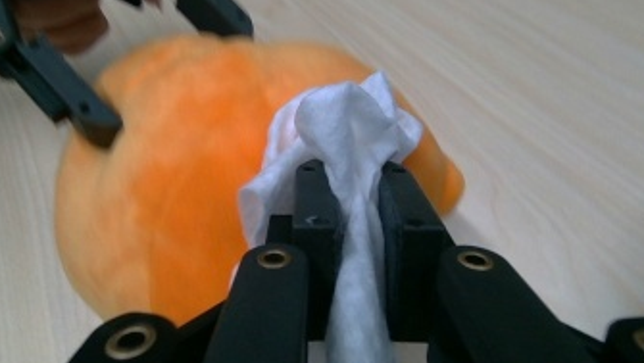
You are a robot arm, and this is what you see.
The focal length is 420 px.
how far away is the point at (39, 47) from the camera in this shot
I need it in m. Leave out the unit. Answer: 0.124
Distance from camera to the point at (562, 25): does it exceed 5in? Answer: Yes
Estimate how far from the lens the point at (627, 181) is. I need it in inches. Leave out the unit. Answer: 8.0
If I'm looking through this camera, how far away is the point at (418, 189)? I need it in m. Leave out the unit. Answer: 0.088
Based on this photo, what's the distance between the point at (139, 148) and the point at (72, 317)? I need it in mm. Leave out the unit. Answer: 108
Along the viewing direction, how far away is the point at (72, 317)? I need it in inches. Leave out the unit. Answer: 7.1
